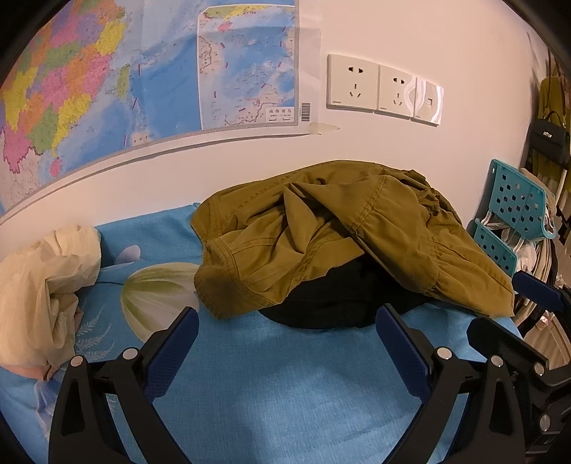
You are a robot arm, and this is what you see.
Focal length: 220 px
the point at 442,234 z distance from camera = 0.245 m.
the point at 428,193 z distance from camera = 0.273 m.
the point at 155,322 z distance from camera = 0.215 m.
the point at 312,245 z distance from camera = 0.227 m.
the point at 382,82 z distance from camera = 0.266 m.
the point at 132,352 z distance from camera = 0.063 m.
